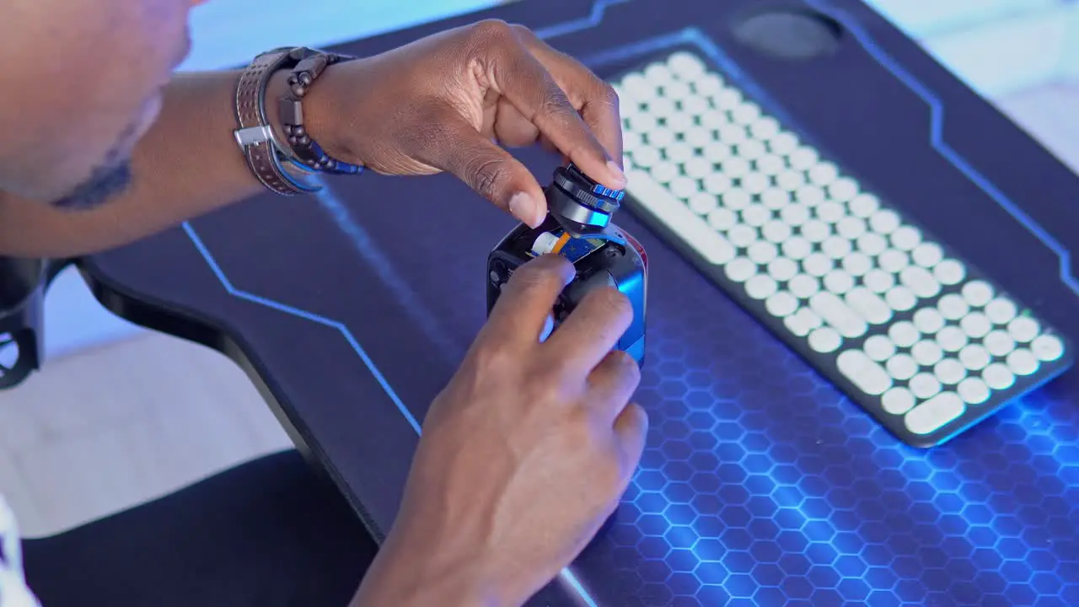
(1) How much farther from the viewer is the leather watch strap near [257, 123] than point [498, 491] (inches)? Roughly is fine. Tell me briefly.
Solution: Estimated 7 inches.
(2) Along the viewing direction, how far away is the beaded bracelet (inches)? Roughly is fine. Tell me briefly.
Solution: The depth is 35 inches.
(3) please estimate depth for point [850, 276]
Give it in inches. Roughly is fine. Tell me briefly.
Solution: That's 35 inches.
